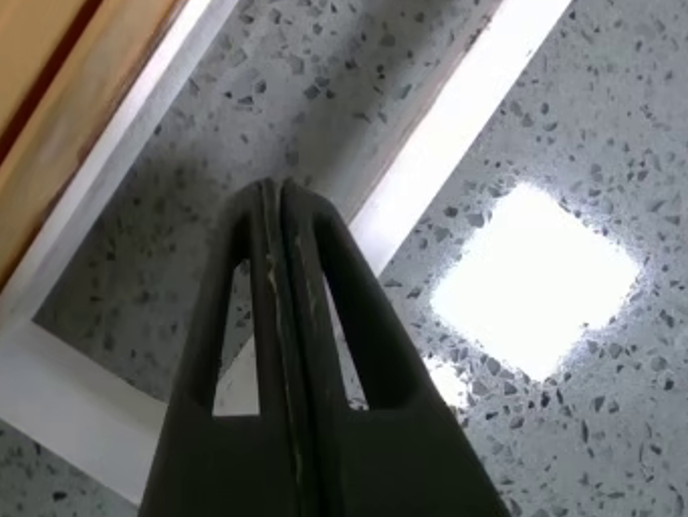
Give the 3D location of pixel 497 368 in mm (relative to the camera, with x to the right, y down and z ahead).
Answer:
(38, 28, 177)

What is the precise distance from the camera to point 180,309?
16.2cm

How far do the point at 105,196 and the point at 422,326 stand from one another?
86mm

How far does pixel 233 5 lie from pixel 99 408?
9.8cm

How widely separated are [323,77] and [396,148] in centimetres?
4.4

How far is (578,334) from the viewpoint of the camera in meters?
0.179

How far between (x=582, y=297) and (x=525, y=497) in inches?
2.12

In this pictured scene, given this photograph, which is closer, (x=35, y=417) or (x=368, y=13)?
(x=35, y=417)

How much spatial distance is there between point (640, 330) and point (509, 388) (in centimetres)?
3.6

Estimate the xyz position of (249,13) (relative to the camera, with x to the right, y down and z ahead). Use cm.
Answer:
(-2.3, -6.0, 15.6)

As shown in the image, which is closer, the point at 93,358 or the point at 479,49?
the point at 479,49

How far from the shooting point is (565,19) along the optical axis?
0.552 feet

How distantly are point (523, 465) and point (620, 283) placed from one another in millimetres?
52

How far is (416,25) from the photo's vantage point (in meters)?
0.163

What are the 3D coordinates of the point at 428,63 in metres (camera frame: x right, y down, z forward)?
(0.020, -0.048, 0.164)

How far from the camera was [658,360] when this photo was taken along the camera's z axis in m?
0.183

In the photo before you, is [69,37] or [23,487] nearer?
[69,37]

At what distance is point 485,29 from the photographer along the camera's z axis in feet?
0.405

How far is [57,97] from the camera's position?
8.1 cm

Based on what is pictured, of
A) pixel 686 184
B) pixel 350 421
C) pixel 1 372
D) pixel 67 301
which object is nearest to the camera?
pixel 350 421

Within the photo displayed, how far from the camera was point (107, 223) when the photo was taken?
0.157 meters

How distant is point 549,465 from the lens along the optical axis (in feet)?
0.598

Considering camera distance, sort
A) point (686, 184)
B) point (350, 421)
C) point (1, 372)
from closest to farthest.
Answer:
point (350, 421) < point (1, 372) < point (686, 184)
